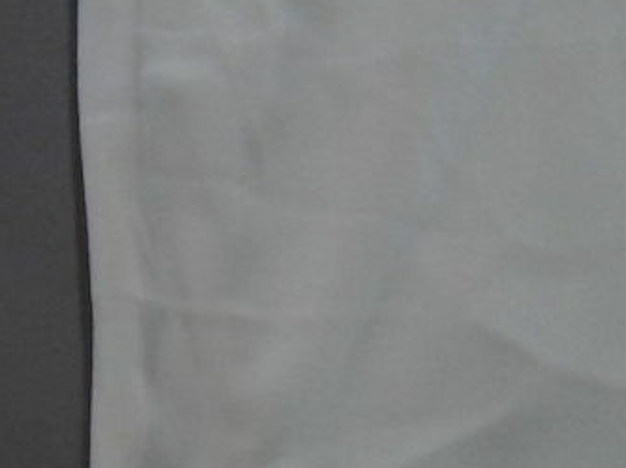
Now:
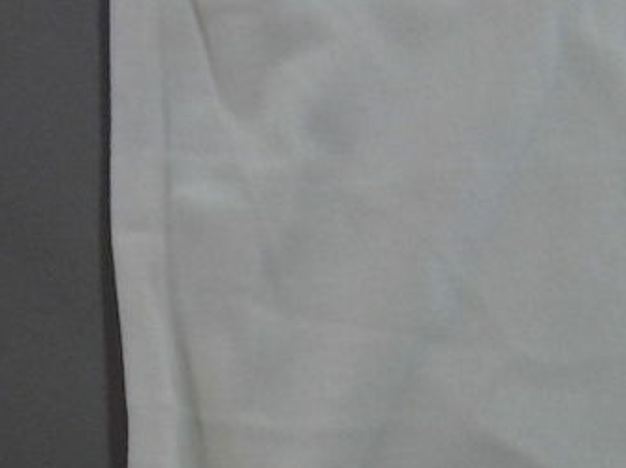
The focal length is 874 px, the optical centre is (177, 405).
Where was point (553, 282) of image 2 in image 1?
[548, 166]
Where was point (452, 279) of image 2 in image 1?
[441, 161]
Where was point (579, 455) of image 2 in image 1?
[577, 347]
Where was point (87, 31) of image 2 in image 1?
out of view
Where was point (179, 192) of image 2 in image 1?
[151, 69]
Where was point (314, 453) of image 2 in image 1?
[297, 345]
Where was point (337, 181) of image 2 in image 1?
[318, 58]
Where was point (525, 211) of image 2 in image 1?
[518, 90]
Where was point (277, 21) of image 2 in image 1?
out of view
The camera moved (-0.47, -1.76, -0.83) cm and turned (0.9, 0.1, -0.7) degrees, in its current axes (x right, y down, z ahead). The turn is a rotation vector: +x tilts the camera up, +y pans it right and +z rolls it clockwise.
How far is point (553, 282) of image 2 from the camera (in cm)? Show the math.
Same point in image 1: (548, 166)
Lens distortion: small
Corrected for the turn = (548, 166) rotated by (-0.9, -0.1, 0.7) degrees = (547, 185)
Parallax in y = 185 − 282 = -97 px
Pixels from centre = 185 − 405 = -220 px
Depth = (focal length × move down − pixels from centre × move ahead) / parallax = (874 × (-1.76) − (-220) × (-0.83)) / (-97) = (-1538.24 − 182.6) / (-97) = -1720.84 / (-97) = 17.7 cm
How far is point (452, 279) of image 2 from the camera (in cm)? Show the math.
Same point in image 1: (441, 161)
Lens distortion: small
Corrected for the turn = (441, 161) rotated by (-0.9, -0.1, 0.7) degrees = (441, 179)
Parallax in y = 179 − 279 = -100 px
Pixels from centre = 179 − 405 = -226 px
Depth = (focal length × move down − pixels from centre × move ahead) / parallax = (874 × (-1.76) − (-226) × (-0.83)) / (-100) = (-1538.24 − 187.58) / (-100) = -1725.82 / (-100) = 17.3 cm
